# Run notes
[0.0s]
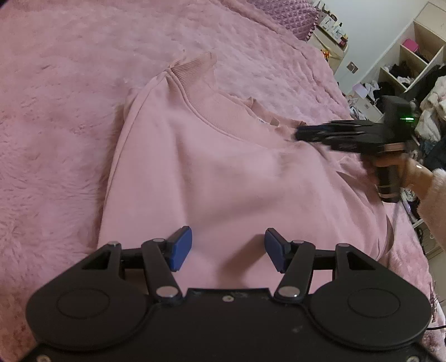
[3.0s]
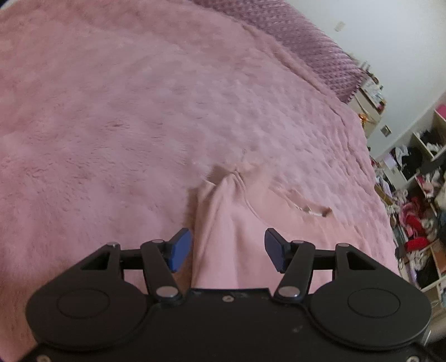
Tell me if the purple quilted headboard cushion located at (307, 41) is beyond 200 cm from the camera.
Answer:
no
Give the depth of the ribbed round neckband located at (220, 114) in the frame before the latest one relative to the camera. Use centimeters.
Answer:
26.9 cm from the camera.
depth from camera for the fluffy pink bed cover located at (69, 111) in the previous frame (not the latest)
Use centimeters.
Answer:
It's roughly 17.1 cm from the lens.
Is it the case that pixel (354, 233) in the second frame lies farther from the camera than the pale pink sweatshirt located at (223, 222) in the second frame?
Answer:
yes
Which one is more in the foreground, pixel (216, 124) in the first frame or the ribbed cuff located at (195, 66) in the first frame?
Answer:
The ribbed cuff located at (195, 66) in the first frame is closest.
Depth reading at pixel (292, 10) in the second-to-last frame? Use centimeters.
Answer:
Estimated at 107.2 cm.
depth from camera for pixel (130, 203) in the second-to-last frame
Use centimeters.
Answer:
It's about 12.8 cm away.
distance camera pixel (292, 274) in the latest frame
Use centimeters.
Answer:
The depth is 7.1 cm.
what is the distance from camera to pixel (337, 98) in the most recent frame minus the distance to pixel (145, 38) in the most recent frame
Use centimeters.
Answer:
Approximately 82.8 cm.
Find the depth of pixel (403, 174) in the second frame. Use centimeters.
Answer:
184.7 cm.
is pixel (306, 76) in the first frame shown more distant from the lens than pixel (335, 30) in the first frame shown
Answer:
no
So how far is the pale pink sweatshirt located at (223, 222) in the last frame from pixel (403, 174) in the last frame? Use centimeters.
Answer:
Roughly 266.6 cm in a straight line.
